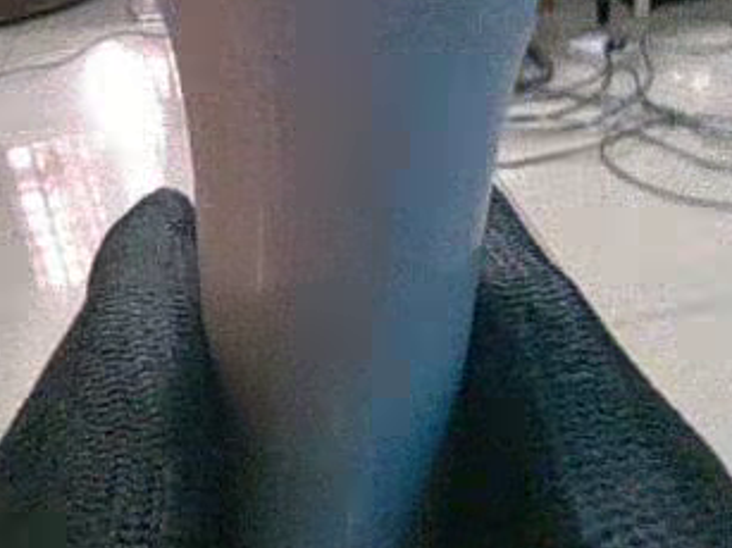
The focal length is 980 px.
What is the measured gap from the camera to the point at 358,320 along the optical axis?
65mm

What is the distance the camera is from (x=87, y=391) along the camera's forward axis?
6.4 cm

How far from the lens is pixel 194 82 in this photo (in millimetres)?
61

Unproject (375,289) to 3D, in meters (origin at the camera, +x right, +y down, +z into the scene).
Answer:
(0.000, 0.001, 0.064)

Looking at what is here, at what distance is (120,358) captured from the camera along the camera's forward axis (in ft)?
0.22

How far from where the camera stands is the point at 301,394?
6.8 centimetres

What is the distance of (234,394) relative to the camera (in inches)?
2.78

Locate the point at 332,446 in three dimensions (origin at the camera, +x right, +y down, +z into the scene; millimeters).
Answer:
(-3, 12, 71)

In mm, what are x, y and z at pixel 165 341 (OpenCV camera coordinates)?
(-14, 5, 69)

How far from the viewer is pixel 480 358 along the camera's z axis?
0.251 feet

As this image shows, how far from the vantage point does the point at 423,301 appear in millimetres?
67

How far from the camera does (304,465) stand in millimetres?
72
